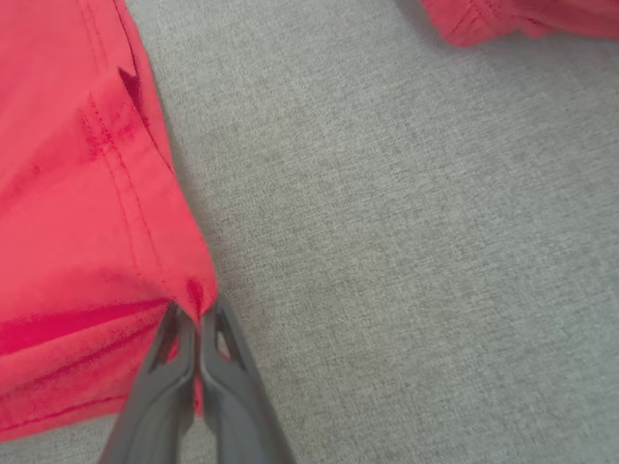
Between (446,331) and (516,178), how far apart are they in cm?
5.6

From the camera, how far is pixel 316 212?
6.16 inches

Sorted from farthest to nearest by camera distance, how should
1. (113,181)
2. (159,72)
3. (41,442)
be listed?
(159,72) > (113,181) > (41,442)

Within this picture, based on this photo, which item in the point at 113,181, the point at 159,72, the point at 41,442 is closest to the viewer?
the point at 41,442

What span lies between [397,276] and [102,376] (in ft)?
0.337

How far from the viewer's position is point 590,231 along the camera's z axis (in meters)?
0.152

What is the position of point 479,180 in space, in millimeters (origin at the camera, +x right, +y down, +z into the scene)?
(54, -16, 160)

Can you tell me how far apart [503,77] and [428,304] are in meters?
0.088

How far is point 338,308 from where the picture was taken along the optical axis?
143mm

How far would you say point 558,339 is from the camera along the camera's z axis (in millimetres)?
140

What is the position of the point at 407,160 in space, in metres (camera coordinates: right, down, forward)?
(0.032, -0.024, 0.163)

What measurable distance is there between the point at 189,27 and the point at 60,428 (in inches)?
7.04

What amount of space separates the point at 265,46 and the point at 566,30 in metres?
0.105

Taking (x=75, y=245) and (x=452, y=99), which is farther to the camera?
(x=452, y=99)

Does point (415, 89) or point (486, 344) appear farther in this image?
point (415, 89)

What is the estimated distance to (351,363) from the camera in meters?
0.136

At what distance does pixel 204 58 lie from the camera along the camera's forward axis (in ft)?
0.630

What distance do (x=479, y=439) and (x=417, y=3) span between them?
164mm

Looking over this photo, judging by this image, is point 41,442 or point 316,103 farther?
point 316,103

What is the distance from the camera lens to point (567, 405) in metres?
0.133

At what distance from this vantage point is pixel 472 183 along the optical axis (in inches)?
6.26

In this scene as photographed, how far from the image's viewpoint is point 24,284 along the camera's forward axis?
0.451 feet

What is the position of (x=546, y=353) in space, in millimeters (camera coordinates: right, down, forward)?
(68, 36, 138)
